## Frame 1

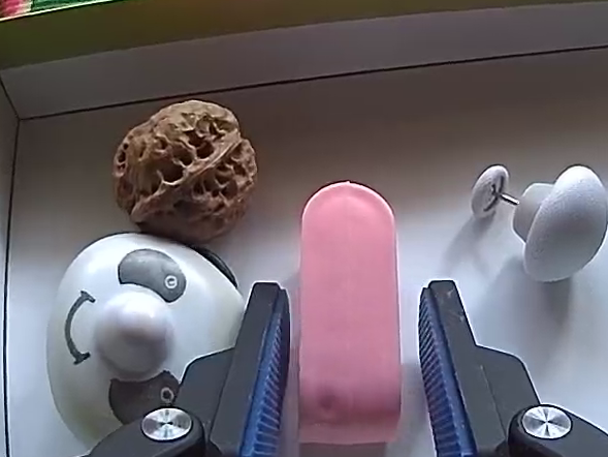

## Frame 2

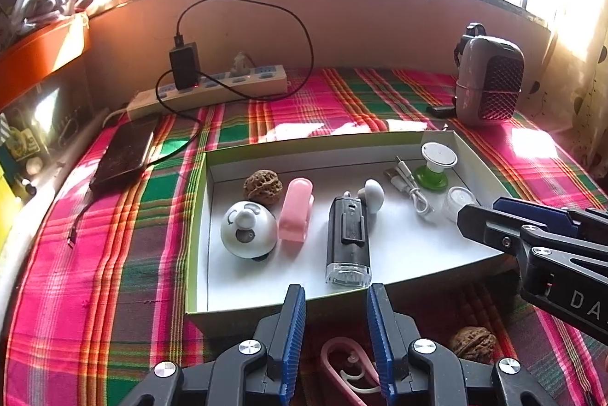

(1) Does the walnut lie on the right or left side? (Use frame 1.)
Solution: left
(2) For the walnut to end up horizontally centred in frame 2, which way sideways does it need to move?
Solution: left
